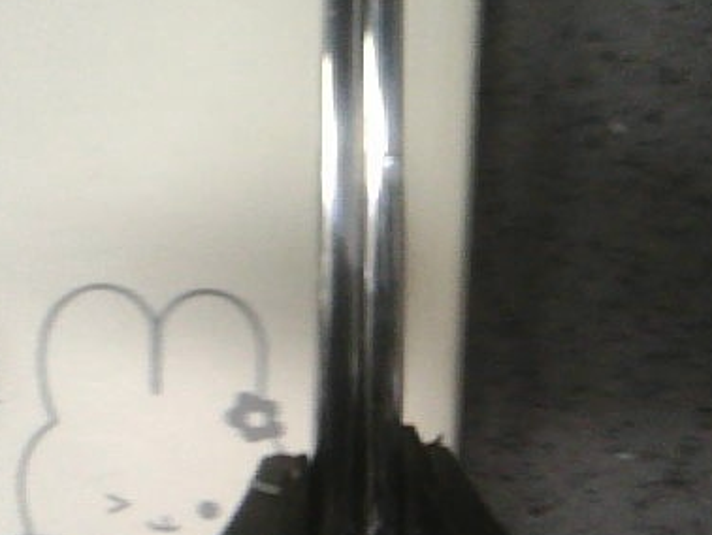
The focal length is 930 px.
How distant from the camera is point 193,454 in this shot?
0.20 m

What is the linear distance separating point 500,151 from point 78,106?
0.09 metres

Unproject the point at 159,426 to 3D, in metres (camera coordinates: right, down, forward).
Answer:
(-0.042, 0.034, 0.197)

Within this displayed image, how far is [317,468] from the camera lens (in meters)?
0.12

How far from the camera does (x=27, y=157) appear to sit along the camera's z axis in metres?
0.19

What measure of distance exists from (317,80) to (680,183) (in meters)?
0.08

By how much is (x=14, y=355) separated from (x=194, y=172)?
0.179ft

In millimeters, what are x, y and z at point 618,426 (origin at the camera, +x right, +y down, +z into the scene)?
(56, 34, 199)

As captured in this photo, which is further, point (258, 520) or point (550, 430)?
point (550, 430)

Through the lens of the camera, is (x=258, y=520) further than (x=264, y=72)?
No

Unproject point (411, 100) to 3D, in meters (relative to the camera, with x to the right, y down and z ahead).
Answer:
(0.011, -0.032, 0.181)

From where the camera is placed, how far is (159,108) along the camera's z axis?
0.611ft

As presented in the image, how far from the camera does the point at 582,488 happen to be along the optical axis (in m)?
0.20

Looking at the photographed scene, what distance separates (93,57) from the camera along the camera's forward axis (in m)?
0.18

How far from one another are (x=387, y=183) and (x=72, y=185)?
0.10 metres

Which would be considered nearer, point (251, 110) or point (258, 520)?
point (258, 520)

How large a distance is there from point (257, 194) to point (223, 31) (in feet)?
0.11

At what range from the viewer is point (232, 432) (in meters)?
0.20

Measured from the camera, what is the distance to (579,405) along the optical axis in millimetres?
198

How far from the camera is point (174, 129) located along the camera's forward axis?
0.614 feet

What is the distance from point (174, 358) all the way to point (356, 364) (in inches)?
3.68
